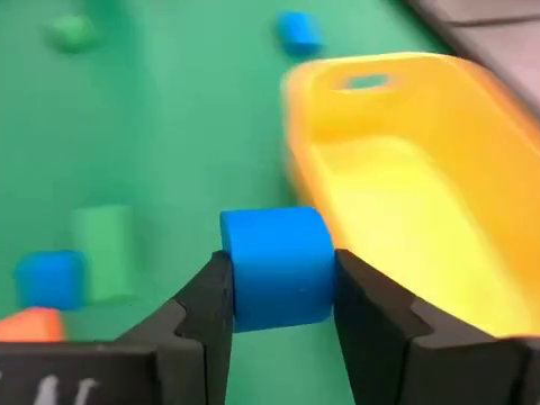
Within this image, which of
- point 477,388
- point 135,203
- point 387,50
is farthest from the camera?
point 387,50

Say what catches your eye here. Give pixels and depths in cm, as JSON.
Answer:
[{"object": "blue cube", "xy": [276, 267], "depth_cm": 9.6}]

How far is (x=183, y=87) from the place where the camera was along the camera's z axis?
13.14 inches

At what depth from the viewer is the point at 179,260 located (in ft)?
0.787

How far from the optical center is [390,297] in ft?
0.252

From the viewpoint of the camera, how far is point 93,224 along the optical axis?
23.9 centimetres

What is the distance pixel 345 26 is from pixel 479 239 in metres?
0.289

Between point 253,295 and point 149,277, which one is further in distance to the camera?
point 149,277

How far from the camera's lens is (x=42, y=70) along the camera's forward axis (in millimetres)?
318

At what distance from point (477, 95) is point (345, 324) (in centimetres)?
24.1

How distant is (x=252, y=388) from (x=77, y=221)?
160 mm

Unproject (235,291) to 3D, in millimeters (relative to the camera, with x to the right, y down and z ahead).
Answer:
(-9, 23, 95)

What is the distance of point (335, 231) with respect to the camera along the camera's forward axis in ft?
0.692

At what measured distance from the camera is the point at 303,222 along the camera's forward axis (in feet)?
0.349

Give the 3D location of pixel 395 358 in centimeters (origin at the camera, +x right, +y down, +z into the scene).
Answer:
(2.3, 2.8, 6.7)

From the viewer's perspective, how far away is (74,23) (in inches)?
14.18

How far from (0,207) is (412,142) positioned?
0.322m

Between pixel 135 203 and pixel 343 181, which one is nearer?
pixel 135 203
